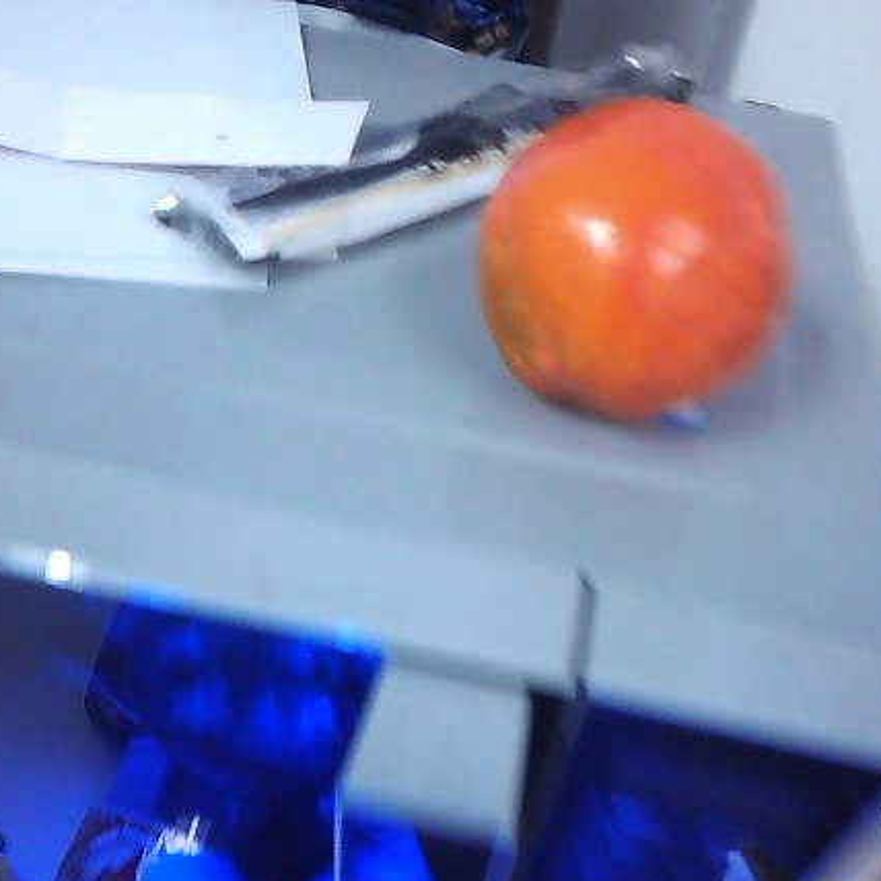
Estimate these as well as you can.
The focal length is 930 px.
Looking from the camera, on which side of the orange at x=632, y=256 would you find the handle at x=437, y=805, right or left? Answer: Left.
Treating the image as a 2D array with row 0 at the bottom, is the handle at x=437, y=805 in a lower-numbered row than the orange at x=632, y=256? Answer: Yes.
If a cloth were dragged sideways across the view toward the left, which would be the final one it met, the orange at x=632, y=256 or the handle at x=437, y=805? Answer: The handle.
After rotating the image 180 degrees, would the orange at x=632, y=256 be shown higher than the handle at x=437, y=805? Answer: No.
